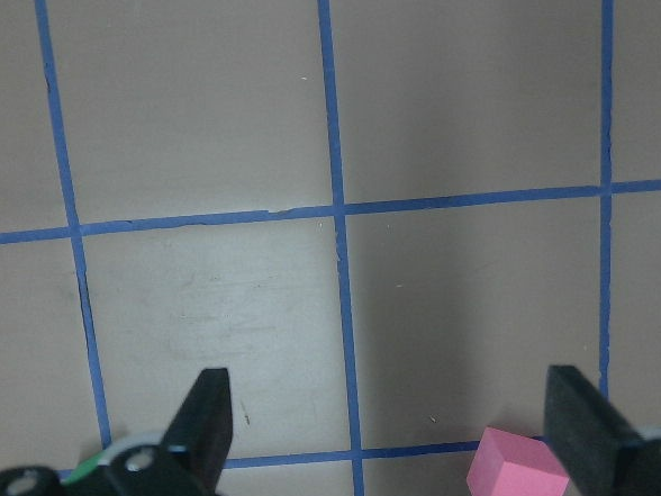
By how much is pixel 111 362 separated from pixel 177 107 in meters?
0.244

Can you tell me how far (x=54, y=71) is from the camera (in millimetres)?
459

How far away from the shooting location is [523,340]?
485 mm

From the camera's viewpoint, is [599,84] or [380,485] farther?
[380,485]

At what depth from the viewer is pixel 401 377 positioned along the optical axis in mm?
494

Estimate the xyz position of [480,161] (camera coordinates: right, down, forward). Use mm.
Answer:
(133, -77, 461)

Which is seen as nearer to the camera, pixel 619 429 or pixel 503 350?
pixel 619 429

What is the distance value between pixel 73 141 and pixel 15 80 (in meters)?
0.069

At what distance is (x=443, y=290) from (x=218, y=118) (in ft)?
0.828

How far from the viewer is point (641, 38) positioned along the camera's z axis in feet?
1.443

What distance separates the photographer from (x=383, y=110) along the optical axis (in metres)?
0.456

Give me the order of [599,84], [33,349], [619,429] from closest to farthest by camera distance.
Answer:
[619,429]
[599,84]
[33,349]

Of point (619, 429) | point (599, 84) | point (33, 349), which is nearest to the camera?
point (619, 429)

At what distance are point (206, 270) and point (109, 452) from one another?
0.206 metres

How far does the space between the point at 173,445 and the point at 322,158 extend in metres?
0.376

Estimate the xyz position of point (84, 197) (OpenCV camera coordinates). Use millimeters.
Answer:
(-218, -45, 476)

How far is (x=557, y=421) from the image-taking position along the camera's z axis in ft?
0.441

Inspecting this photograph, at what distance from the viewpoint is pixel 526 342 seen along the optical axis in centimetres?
48.5

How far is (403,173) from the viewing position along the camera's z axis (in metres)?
0.464

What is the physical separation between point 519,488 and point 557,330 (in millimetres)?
144

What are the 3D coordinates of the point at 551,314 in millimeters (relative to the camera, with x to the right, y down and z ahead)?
(205, 62, 480)

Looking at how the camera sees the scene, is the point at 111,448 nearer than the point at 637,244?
No

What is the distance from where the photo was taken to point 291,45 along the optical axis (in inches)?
17.72
